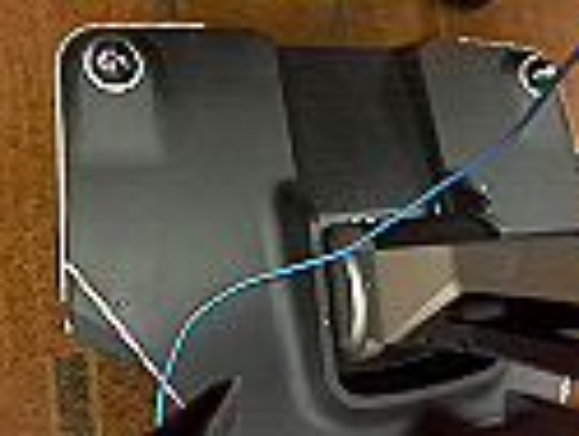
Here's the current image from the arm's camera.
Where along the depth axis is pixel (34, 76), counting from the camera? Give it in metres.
0.647
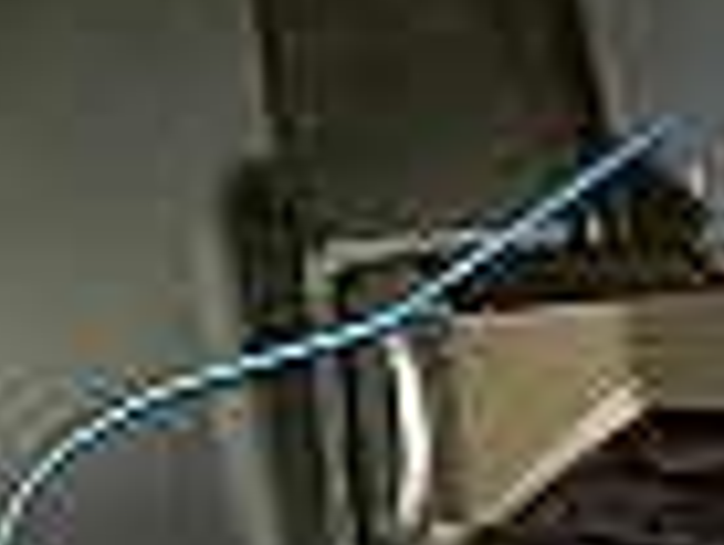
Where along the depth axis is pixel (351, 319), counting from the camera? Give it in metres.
0.371
